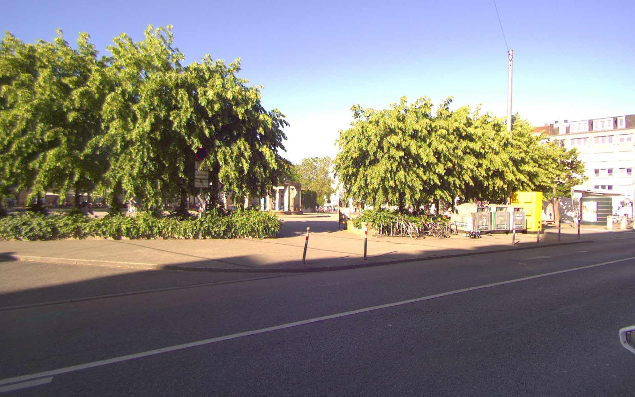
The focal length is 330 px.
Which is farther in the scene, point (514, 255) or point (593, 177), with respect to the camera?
point (593, 177)

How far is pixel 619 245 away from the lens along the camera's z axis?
12893 millimetres

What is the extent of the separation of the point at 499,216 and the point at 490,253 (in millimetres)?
8016

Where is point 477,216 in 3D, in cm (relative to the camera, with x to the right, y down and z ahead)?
(823, 78, 1697)

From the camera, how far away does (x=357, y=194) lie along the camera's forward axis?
16546 mm

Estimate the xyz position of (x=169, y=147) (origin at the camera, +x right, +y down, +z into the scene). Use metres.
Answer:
(-5.69, -1.94, 12.29)

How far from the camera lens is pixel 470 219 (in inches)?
665

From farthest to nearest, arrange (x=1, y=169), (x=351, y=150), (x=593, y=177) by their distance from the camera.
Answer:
1. (x=593, y=177)
2. (x=351, y=150)
3. (x=1, y=169)

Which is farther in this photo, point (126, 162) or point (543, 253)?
point (126, 162)

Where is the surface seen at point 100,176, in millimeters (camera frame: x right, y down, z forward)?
(-8044, -871, 11954)

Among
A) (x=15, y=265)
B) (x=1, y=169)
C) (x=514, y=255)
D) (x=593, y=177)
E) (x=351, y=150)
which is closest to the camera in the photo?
(x=15, y=265)

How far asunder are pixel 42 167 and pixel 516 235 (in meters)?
20.5

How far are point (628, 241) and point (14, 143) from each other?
2479 centimetres

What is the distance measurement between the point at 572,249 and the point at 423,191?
21.4 feet

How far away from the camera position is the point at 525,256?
33.2 feet

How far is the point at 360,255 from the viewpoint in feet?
32.1

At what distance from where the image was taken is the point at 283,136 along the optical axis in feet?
48.7

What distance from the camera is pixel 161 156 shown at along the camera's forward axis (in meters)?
12.7

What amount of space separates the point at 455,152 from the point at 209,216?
12787 mm

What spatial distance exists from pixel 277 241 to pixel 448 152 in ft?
34.4

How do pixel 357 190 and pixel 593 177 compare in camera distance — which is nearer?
pixel 357 190

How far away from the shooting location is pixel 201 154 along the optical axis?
13.5 metres

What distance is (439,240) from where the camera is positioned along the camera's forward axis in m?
13.8
